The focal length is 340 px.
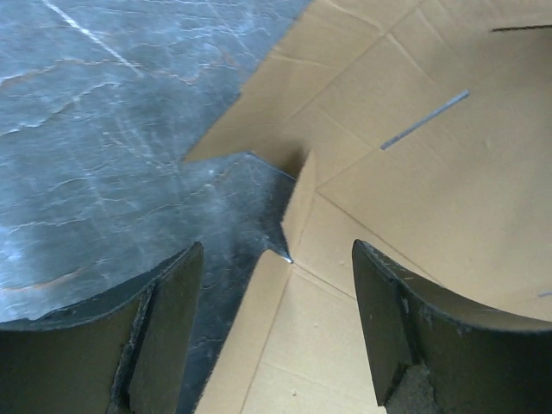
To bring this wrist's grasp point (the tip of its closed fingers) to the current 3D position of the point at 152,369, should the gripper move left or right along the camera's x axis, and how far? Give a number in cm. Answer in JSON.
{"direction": "left", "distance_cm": 3.4}

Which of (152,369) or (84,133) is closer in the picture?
(152,369)

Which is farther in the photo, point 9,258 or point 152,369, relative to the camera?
point 9,258

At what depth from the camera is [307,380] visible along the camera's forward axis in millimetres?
232

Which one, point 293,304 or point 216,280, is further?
point 293,304

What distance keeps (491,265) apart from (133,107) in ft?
1.050

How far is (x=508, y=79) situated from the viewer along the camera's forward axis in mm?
175

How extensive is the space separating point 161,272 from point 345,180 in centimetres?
17.1

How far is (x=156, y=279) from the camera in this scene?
0.100m

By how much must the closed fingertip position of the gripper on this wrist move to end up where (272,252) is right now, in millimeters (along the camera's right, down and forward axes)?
(-4, 11, 81)

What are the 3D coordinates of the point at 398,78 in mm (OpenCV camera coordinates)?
(62, -69, 178)

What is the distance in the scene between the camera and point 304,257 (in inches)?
9.65

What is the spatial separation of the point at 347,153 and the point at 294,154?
3.6 cm

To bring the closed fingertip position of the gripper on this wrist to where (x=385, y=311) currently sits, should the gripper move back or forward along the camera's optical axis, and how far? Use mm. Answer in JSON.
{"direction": "back", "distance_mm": 45}

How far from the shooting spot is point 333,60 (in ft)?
0.552

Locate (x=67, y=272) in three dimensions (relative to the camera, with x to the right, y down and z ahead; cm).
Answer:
(-10.4, 3.1, 16.4)

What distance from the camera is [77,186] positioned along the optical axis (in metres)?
0.171

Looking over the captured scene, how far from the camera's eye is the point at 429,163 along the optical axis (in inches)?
8.88

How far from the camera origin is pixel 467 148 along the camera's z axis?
212 mm

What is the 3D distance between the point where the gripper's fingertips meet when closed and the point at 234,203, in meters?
0.080

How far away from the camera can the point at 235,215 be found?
220 mm

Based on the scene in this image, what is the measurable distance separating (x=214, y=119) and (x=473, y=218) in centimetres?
20.9

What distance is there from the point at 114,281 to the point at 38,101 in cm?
9.8

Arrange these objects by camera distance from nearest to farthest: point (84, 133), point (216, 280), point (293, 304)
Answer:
point (84, 133), point (216, 280), point (293, 304)

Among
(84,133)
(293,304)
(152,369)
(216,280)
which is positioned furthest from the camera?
(293,304)

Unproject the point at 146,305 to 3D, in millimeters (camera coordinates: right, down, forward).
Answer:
(-35, 26, 88)

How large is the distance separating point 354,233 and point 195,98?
159mm
